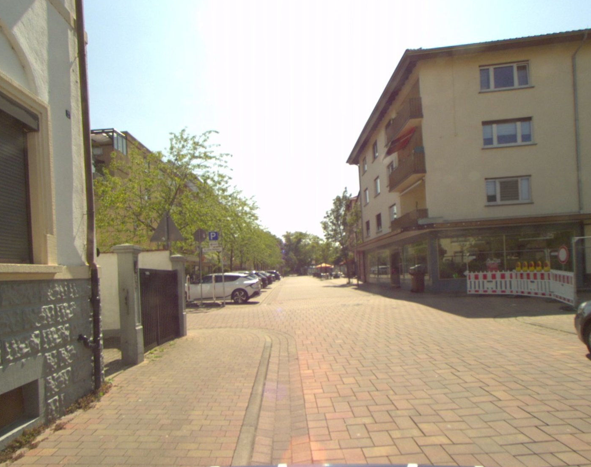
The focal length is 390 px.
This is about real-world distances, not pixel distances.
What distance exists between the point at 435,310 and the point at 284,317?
5055 millimetres

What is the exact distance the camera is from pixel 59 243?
4180 millimetres

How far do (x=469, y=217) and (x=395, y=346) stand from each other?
46.2ft

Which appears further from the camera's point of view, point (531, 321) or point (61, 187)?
point (531, 321)

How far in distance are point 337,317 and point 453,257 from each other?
17894mm

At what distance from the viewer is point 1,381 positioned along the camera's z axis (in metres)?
3.03

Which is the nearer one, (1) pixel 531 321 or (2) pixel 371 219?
(1) pixel 531 321

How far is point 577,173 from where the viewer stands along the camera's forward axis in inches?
759

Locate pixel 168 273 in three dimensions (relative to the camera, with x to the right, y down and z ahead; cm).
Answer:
(-297, 97, 882)

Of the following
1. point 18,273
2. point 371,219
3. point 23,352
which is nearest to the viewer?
point 23,352

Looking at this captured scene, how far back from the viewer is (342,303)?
663 inches

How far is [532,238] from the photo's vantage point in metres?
22.6

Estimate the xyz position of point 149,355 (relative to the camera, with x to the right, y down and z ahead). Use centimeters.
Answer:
(-270, 227, 683)

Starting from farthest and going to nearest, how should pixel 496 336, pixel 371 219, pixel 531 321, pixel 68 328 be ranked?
pixel 371 219 → pixel 531 321 → pixel 496 336 → pixel 68 328

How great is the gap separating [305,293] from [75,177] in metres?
21.1

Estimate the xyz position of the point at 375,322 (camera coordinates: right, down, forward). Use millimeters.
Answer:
(2236, 2530, 10650)

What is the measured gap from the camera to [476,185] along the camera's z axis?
19721mm

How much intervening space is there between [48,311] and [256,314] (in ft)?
33.5

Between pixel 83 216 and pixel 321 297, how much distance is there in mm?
17811

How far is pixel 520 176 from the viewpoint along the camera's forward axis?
1959cm

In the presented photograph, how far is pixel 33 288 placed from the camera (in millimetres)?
3480

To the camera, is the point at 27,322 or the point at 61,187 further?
the point at 61,187

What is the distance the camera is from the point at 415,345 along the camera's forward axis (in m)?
7.47
